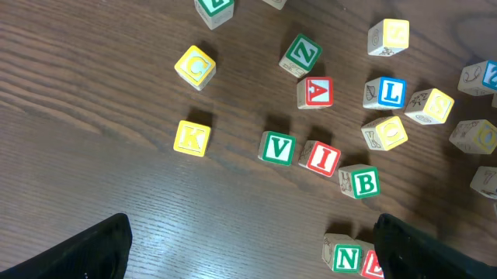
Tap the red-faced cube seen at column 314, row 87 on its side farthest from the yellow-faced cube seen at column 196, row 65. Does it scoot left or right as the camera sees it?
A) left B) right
A)
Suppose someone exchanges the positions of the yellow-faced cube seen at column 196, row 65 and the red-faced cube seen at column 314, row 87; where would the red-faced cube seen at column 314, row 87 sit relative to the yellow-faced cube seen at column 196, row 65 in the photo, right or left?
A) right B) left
B)
